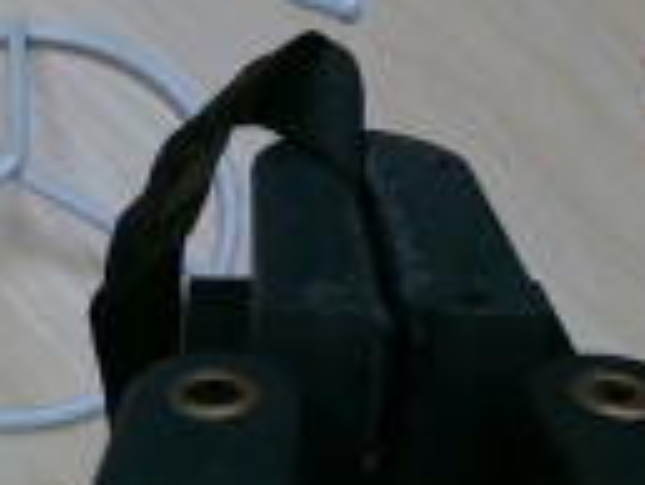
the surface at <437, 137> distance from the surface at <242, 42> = 3.0 in.
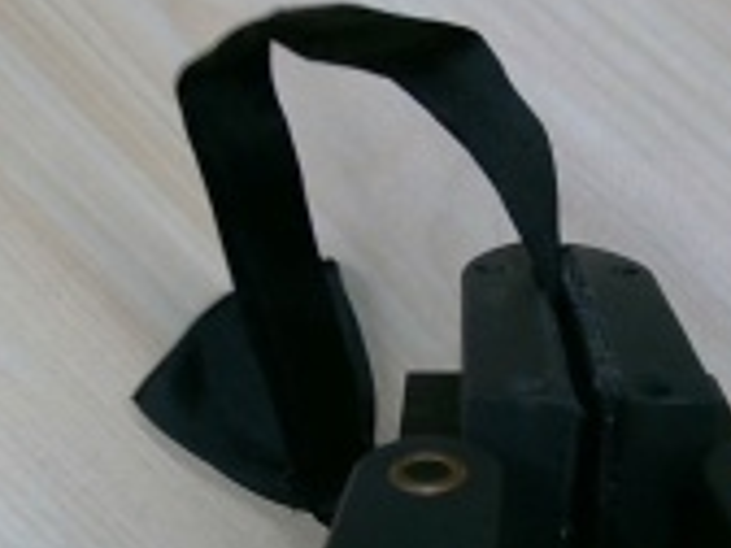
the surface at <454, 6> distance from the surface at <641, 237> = 2.7 in.
